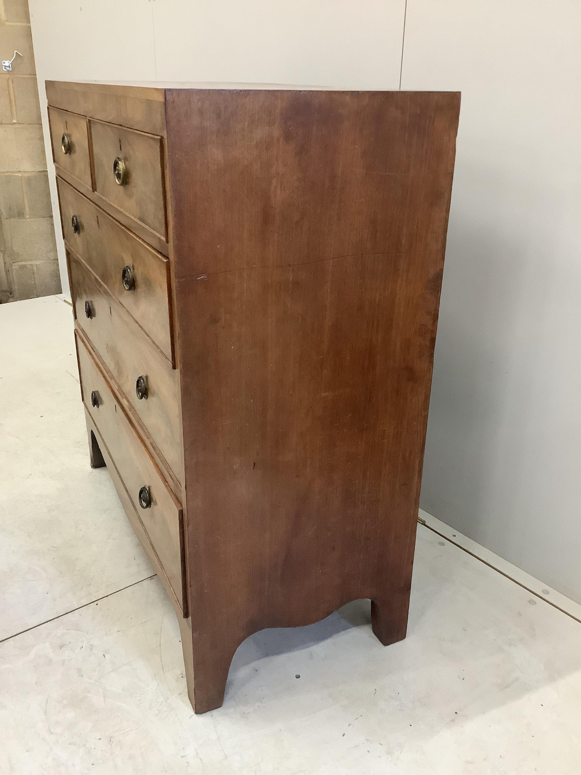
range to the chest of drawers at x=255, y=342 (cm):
160
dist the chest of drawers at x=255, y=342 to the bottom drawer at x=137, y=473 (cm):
53
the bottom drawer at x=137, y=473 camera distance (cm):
198
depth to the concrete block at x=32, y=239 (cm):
433
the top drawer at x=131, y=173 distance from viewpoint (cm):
162
